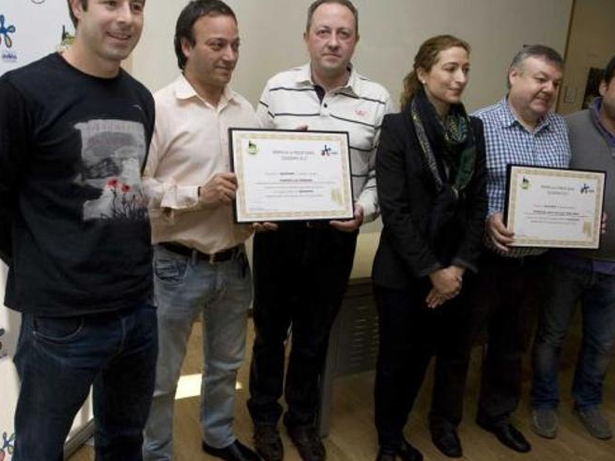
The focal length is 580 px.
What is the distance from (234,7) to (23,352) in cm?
225

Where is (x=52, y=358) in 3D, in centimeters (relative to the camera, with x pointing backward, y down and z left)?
(-129, 29, 58)

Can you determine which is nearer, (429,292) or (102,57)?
(102,57)

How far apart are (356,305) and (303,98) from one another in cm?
88

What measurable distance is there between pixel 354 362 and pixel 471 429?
0.66 meters

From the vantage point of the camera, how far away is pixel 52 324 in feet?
4.21

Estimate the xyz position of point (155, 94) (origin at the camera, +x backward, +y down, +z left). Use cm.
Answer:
(-171, -41, 45)

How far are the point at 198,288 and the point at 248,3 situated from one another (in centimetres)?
187

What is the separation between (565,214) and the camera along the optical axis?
2.20 m

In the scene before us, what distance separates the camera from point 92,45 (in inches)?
48.5

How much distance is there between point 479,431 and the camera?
2596mm

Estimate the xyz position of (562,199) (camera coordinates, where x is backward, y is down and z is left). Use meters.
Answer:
(-2.19, -0.12, -0.96)

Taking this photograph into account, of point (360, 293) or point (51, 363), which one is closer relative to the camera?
point (51, 363)

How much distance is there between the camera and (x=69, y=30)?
69.1 inches

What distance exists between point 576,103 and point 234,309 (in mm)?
3955

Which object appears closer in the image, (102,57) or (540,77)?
(102,57)

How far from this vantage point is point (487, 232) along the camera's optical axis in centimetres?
215

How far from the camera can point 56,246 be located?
125 cm

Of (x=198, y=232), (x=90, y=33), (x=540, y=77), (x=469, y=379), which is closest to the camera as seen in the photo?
(x=90, y=33)

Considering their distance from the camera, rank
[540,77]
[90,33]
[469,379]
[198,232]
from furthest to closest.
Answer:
[469,379], [540,77], [198,232], [90,33]

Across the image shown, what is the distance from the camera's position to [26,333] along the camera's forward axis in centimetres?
132

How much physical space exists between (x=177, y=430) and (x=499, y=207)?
5.17ft

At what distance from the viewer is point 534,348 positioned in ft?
8.62
